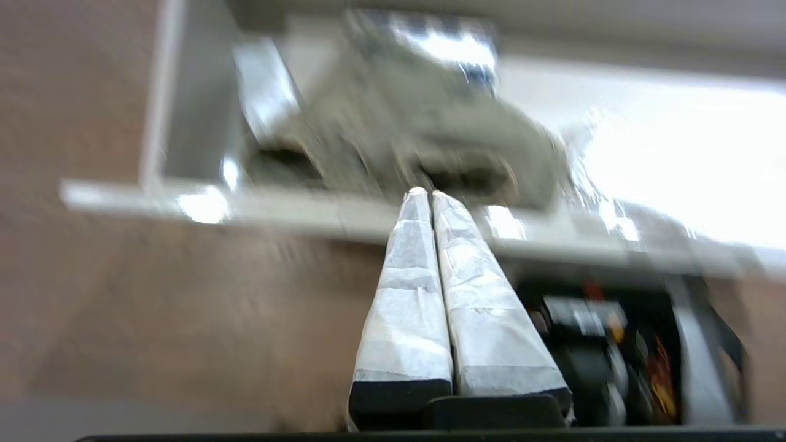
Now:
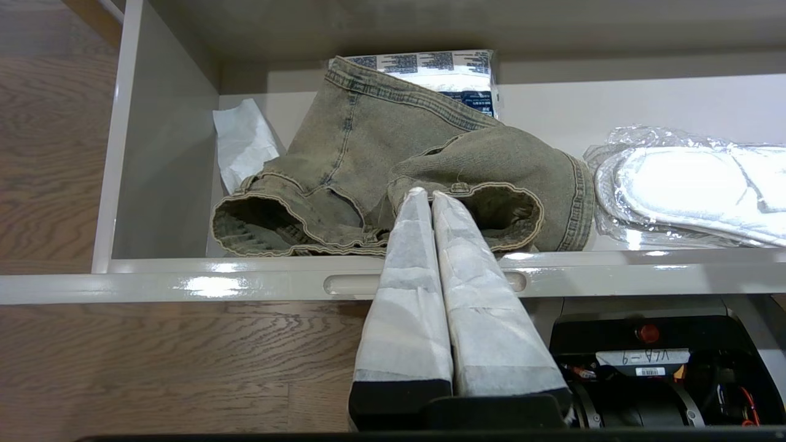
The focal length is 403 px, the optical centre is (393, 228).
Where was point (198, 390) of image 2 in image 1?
[194, 298]
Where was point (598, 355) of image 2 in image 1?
[547, 300]
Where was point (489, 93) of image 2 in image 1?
[488, 64]
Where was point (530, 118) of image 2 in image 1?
[520, 90]
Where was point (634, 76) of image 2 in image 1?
[617, 62]
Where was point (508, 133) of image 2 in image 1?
[499, 109]
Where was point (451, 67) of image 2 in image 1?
[456, 33]
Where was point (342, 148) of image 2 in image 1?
[352, 98]
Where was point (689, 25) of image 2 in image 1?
[671, 23]
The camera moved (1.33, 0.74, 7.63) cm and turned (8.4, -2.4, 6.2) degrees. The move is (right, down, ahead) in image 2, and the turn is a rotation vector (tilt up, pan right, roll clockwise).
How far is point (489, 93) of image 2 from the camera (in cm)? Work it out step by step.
In image 1: (488, 64)
Lens distortion: small
Corrected for the turn = (488, 64) rotated by (-8.4, 2.4, -6.2) degrees = (486, 118)
Disparity in y = 118 - 93 = 25 px
Pixels from centre = 118 - 228 = -110 px
Depth = (focal length * move down - pixels from centre * move ahead) / disparity = (403 * 0.74 - (-110) * 7.63) / 25 = (298.22 - (-839.3)) / 25 = 1137.52 / 25 = 45.5 cm
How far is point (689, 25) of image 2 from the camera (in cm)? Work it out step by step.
In image 1: (671, 23)
Lens distortion: small
Corrected for the turn = (671, 23) rotated by (-8.4, 2.4, -6.2) degrees = (657, 60)
Disparity in y = 60 - 25 = 35 px
Pixels from centre = 60 - 228 = -168 px
Depth = (focal length * move down - pixels from centre * move ahead) / disparity = (403 * 0.74 - (-168) * 7.63) / 35 = (298.22 - (-1281.84)) / 35 = 1580.06 / 35 = 45.1 cm
